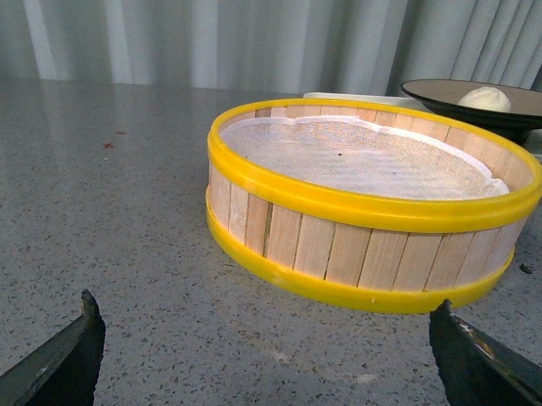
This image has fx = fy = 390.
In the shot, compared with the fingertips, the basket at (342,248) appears higher.
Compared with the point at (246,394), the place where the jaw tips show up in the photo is higher.
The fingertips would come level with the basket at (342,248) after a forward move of 4 inches.
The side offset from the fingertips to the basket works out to 2 inches right.
